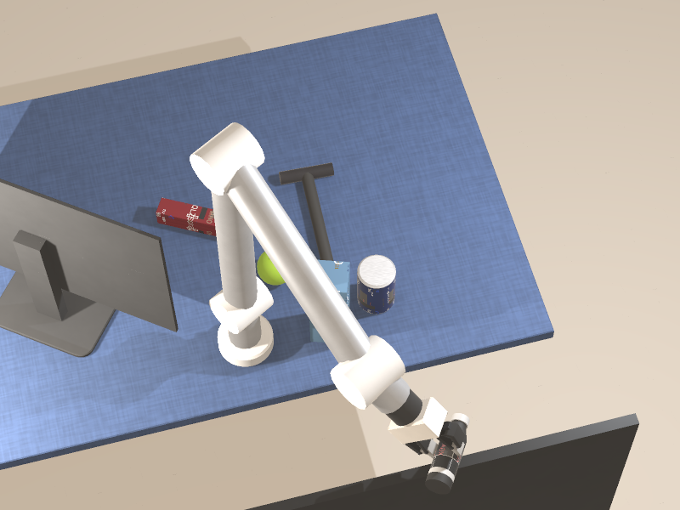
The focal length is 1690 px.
the depth at the point at (236, 460)? (Unit: meters)
4.14
How far is the bottle at (446, 461) from me, looking through this camera? (Unit: meters)
2.75
Does the point at (450, 396) sit beyond the 2 meters mark from the camera?
Yes
Tell me the distance from the camera to the monitor at (76, 272). (Unit: meters)
3.12
Could you estimate how far the hammer at (313, 201) is from the camera? (Unit: meters)
3.39
Compared to the point at (235, 226), how much farther from the lens is the point at (659, 316)? (Unit: meters)
1.52
Distance between the hammer at (313, 201) and the bottle at (446, 461) please
(Unit: meters)
0.82
